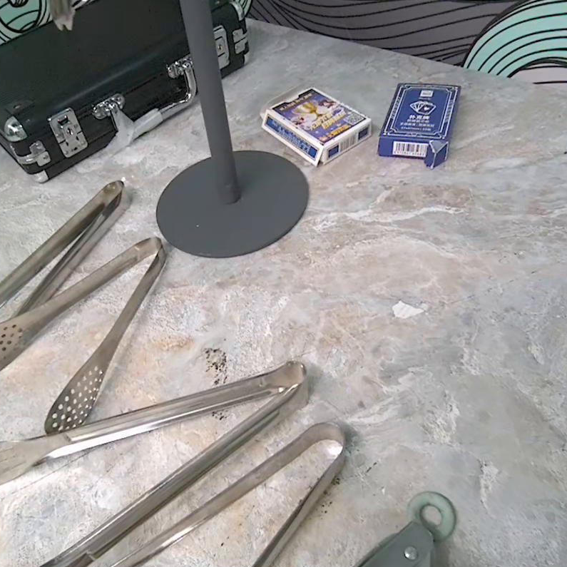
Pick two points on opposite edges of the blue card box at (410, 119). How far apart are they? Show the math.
Actual size ≈ 6.2 cm
Edges: (387, 115), (452, 128)
Size in pixels = √((452 − 387)² + (128 − 115)²) = 66 px
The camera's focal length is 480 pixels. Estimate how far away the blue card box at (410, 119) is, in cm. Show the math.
Distance = focal length × actual size ÷ size in pixels = 480 × 6.2 ÷ 66 = 45.1 cm
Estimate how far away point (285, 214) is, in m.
0.435
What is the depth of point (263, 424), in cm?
31.1
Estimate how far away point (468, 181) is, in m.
0.428
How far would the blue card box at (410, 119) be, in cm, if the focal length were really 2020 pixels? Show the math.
Distance = focal length × actual size ÷ size in pixels = 2020 × 6.2 ÷ 66 = 189.8 cm
